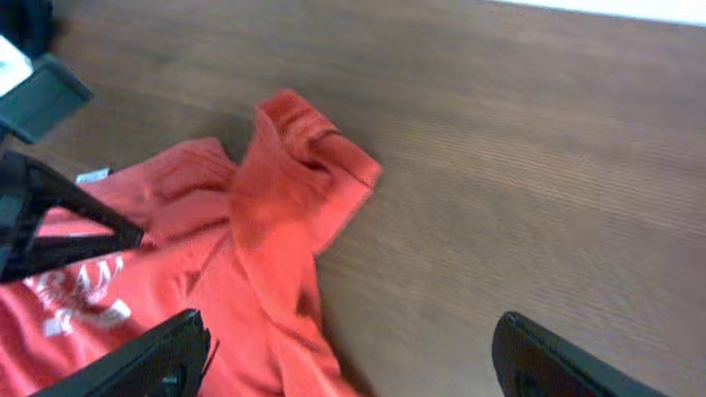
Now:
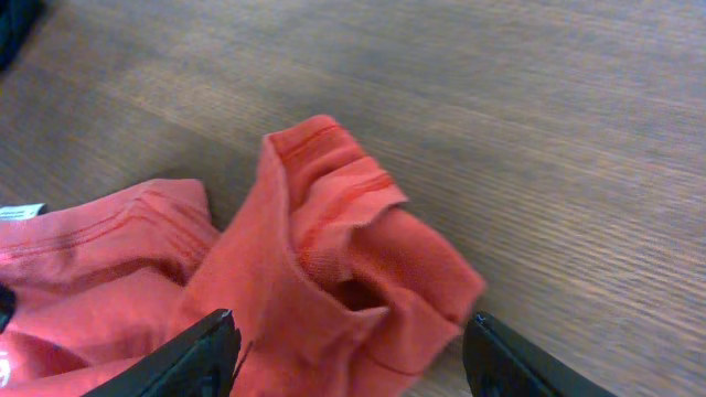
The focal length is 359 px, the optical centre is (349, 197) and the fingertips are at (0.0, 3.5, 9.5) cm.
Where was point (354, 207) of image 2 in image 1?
[309, 132]
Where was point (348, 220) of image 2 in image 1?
[307, 137]
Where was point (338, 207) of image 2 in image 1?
[301, 133]
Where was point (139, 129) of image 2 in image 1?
[167, 111]
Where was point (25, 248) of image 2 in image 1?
[111, 194]
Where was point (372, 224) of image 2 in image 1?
[319, 139]
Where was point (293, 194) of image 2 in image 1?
[278, 130]
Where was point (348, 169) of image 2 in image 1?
[305, 116]
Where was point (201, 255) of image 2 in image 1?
[230, 174]
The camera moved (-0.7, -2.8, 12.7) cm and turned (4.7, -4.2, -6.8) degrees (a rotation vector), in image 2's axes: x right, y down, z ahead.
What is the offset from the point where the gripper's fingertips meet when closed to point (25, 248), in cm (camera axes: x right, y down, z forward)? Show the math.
In image 1: (111, 194)
Lens distortion: small
Without the rotation = (111, 194) rotated by (-4.7, 4.2, 6.8) degrees = (147, 197)
Parallax in x = 147 - 25 = 122 px
Pixels from centre = 147 - 349 = -202 px
Depth = (focal length * move right - pixels from centre * move ahead) / parallax = (359 * (-0.7) - (-202) * 12.7) / 122 = (-251.3 - (-2565.4)) / 122 = 2314.1 / 122 = 19.0 cm
Right of the camera: about -17.4 cm
Down from the camera: about 2.8 cm
From the fingertips = (right, down, depth) - fingertips = (-17.4, 2.8, 19.0) - (0.0, 3.5, 9.5) = (-17.4, -0.7, 9.5) cm
Between the fingers? no
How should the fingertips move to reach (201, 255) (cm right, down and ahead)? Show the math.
In image 1: (230, 174)
Lens distortion: small
Without the rotation = (230, 174) rotated by (-4.7, 4.2, 6.8) degrees = (261, 192)
Parallax in y = 192 - 255 = -63 px
Pixels from centre = 192 - 197 = -5 px
Depth = (focal length * move down - pixels from centre * move ahead) / parallax = (359 * (-2.8) - (-5) * 12.7) / (-63) = (-1005.2 - (-63.5)) / (-63) = -941.7 / (-63) = 14.9 cm
Right of the camera = (x - centre x) * depth / focal length = (201 - 349) * 14.9 / 359 = -6.1 cm
Down from the camera = (y - centre y) * depth / focal length = (255 - 197) * 14.9 / 359 = 2.4 cm
From the fingertips = (right, down, depth) - fingertips = (-6.1, 2.4, 14.9) - (0.0, 3.5, 9.5) = (-6.1, -1.1, 5.4) cm
Between the fingers? no
